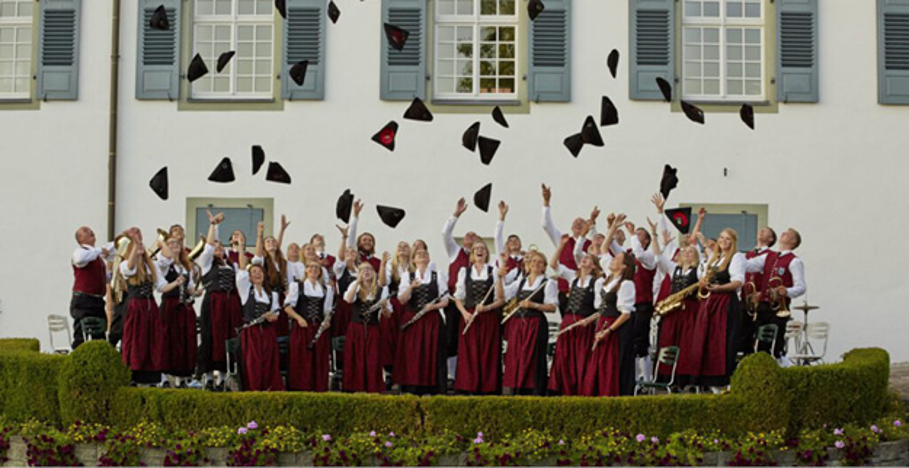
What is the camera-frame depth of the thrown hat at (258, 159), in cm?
1945.3
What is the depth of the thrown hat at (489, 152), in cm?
1937.5
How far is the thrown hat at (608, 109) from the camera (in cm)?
1939.1
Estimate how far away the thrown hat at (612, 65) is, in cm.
1905.5
